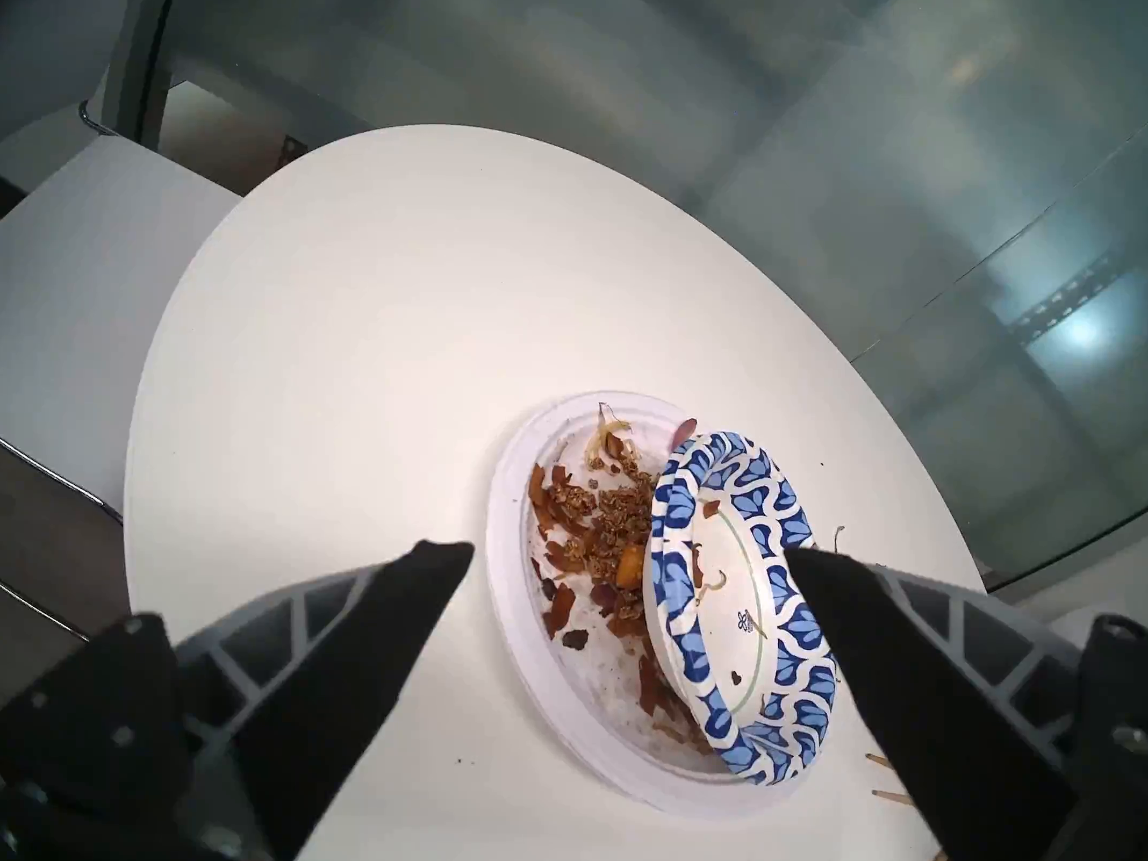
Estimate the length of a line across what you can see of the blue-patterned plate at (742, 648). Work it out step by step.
Actual span: about 16.5 cm
Edges: (703, 435), (766, 784)
Span in pixels = sqrt((766 - 703)^2 + (784 - 435)^2) = 355 px
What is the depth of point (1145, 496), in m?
1.33
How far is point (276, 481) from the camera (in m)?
0.21
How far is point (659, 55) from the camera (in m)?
0.72
